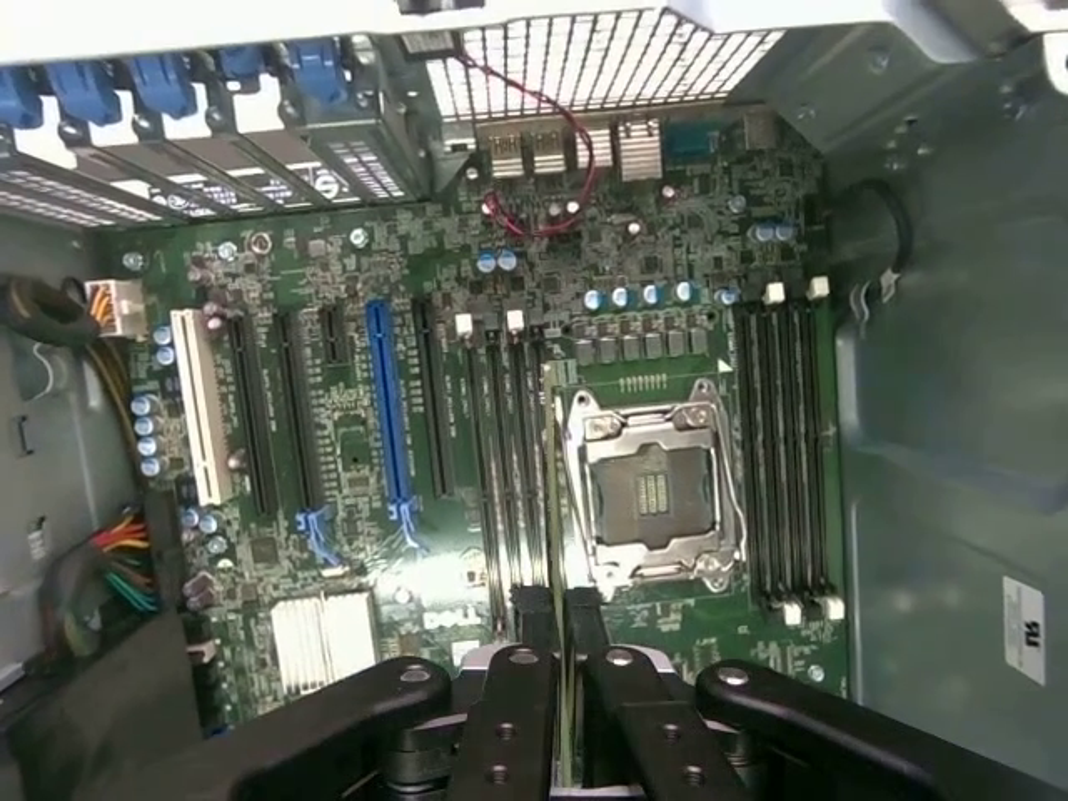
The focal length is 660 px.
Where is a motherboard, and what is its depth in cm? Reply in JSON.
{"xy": [361, 379], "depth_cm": 29.7}
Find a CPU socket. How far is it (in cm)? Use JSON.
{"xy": [654, 496], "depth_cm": 30.5}
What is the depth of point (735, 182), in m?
0.29
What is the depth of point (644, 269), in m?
0.30
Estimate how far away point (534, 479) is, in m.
0.30
